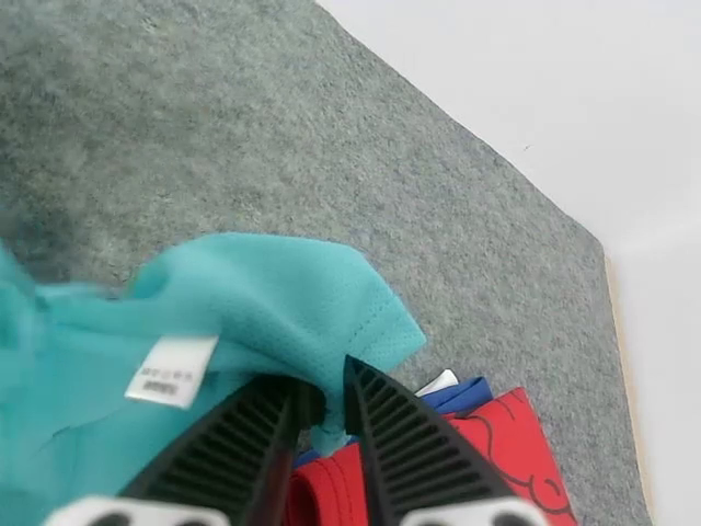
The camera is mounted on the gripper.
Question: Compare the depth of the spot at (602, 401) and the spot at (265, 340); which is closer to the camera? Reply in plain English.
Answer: The nearer one is the spot at (265, 340).

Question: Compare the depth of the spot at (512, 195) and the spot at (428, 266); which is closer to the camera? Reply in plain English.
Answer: The nearer one is the spot at (428, 266).

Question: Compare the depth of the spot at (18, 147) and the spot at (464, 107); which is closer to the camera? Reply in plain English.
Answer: The nearer one is the spot at (18, 147).

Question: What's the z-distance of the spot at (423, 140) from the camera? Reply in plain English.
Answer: Somewhere near 383 millimetres.

